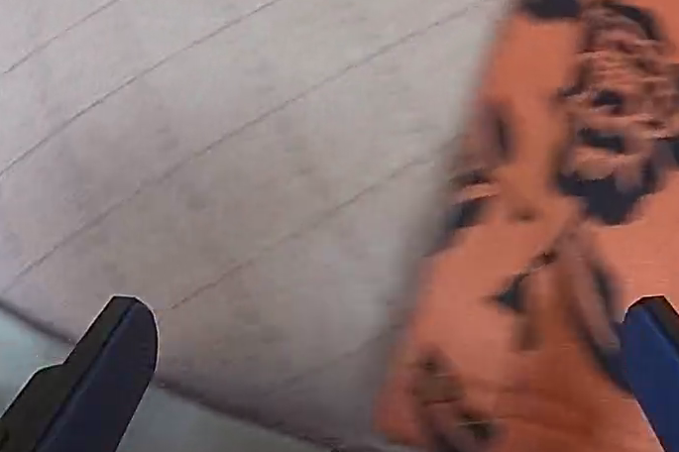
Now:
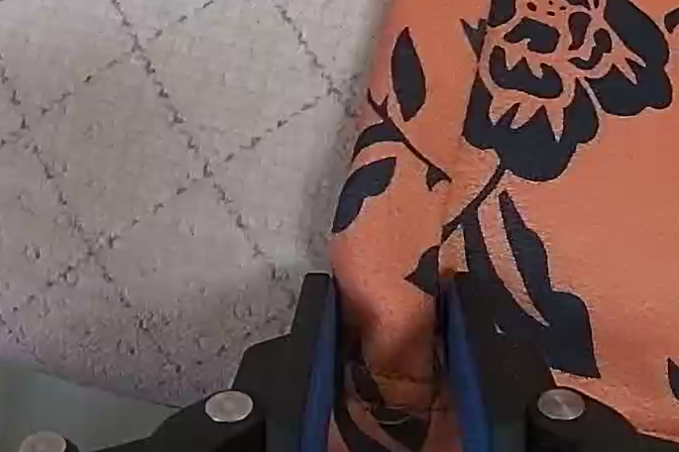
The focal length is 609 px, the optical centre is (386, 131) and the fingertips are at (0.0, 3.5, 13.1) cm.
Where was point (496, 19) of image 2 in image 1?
[574, 89]
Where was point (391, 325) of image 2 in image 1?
[478, 341]
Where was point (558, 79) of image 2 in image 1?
[629, 139]
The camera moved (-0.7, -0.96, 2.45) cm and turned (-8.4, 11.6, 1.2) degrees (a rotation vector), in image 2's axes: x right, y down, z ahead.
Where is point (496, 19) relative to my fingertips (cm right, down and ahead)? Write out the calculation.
In image 1: (574, 89)
Lens distortion: too large to triangulate
Depth ≈ 13.8 cm
Right of the camera = (x − centre x) × depth ÷ focal length = (496 − 386) × 13.8 ÷ 609 = 2.5 cm
Down from the camera = (y − centre y) × depth ÷ focal length = (19 − 131) × 13.8 ÷ 609 = -2.5 cm
Offset = (right, down, depth) − fingertips = (2.5, -2.5, 13.8) − (0.0, 3.5, 13.1) = (2.5, -6.0, 0.7) cm
Is that point where the fingertips would close? no
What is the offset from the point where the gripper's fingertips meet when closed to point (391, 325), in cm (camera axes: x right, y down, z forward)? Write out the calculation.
In image 1: (478, 341)
Lens distortion: small
With the camera's turn undone = (478, 341) rotated by (8.4, -11.6, -1.2) degrees = (356, 243)
Parallax in y = 243 − 325 = -82 px
Pixels from centre = 243 − 131 = 112 px
Depth = (focal length × move down − pixels from centre × move ahead) ÷ parallax = (609 × (-0.96) − 112 × 2.45) ÷ (-82) = (-584.64 − 274.4) ÷ (-82) = -859.04 ÷ (-82) = 10.5 cm
Right of the camera ≈ 0.1 cm
Down from the camera ≈ 3.5 cm
Offset = (right, down, depth) − fingertips = (0.1, 3.5, 10.5) − (0.0, 3.5, 13.1) = (0.1, 0.0, -2.6) cm
Is that point where the fingertips would close? yes
